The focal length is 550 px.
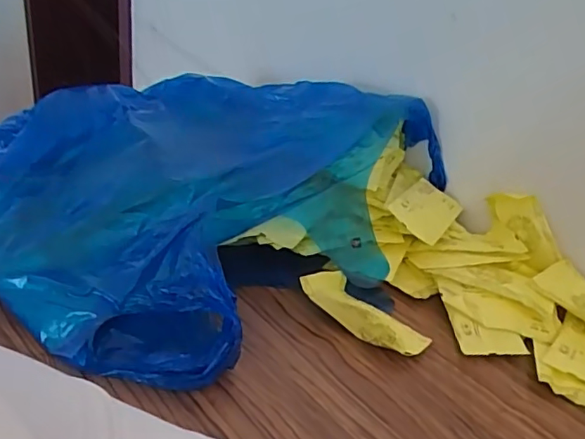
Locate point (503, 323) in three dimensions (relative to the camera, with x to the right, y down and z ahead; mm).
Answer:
(280, 139, 733)

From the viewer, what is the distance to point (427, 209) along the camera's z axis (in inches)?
33.23

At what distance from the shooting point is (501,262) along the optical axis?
817mm

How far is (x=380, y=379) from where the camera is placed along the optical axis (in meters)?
0.641

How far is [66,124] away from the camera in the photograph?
824 millimetres

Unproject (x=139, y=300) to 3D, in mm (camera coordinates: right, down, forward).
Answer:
(-169, 89, 599)

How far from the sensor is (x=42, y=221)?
2.322ft

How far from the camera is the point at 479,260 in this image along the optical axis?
81.1cm

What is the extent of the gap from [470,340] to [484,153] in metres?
0.370

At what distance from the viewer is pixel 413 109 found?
863mm

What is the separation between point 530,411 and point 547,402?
0.097ft

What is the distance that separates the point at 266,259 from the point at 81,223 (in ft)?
0.821

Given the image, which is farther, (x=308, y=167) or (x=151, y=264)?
(x=308, y=167)

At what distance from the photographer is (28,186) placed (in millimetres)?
767

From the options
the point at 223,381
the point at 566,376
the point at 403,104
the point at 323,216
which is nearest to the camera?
the point at 223,381

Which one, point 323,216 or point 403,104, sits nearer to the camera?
point 323,216

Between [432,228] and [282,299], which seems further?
[432,228]

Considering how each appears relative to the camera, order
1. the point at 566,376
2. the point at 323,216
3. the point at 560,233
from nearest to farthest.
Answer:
the point at 566,376 < the point at 323,216 < the point at 560,233

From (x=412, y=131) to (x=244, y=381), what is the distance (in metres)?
0.537

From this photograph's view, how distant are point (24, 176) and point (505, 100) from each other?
0.722 m

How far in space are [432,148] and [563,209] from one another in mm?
254

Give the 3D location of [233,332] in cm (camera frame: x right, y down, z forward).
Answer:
(-6.5, 12.3, 59.2)

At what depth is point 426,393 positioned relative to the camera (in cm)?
63.5
